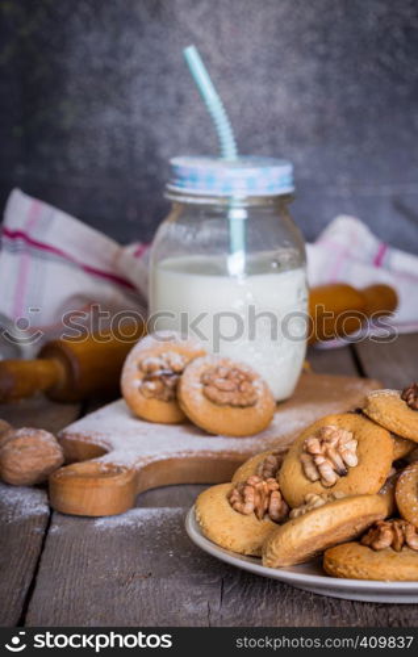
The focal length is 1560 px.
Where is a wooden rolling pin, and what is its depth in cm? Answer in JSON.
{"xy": [346, 309], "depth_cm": 102.4}
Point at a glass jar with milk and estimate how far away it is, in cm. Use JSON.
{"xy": [234, 266], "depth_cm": 84.9}
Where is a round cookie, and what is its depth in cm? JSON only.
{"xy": [321, 530], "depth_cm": 61.3}
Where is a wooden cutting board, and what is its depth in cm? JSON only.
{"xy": [179, 447], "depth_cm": 78.1}
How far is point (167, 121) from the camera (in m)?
1.180
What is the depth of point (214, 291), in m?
0.839
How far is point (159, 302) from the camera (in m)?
0.861
